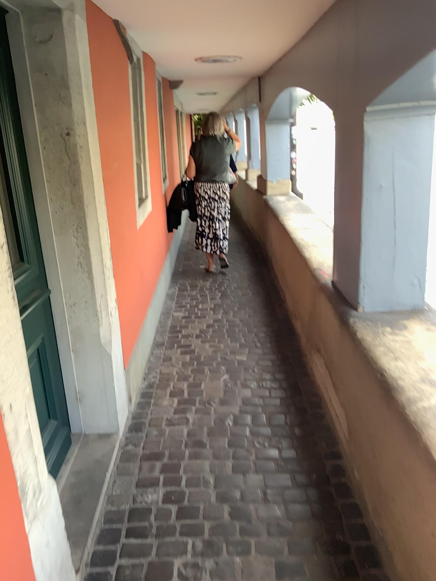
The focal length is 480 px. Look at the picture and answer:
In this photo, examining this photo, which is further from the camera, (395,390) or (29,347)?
(29,347)

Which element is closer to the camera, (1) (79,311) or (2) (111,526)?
(2) (111,526)

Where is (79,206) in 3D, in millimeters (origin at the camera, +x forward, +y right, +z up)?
(2043, -580, 328)

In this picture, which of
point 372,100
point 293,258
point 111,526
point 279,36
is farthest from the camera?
point 293,258

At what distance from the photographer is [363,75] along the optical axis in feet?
6.09

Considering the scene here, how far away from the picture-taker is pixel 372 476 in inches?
69.5

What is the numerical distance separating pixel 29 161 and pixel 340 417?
1760mm

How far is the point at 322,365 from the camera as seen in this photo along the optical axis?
265 cm

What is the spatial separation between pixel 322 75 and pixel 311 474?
77.8 inches

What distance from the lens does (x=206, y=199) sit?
4965 millimetres

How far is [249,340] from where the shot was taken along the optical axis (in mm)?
3562

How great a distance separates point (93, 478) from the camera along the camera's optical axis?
2.10m

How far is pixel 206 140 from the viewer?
4.82 m

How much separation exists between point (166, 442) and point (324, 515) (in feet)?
2.77

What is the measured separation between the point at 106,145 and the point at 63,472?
152 centimetres

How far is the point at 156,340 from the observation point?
3613 mm

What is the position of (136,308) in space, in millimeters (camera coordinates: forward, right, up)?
(2803, -468, -142)

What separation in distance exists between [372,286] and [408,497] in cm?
94

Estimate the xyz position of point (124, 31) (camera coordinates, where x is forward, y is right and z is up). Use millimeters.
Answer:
(2625, -500, 1369)

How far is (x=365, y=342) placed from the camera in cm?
192

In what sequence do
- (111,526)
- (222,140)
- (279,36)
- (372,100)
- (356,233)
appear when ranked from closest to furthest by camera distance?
(372,100), (111,526), (356,233), (279,36), (222,140)

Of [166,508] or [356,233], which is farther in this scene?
[356,233]

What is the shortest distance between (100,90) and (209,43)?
3.89 feet
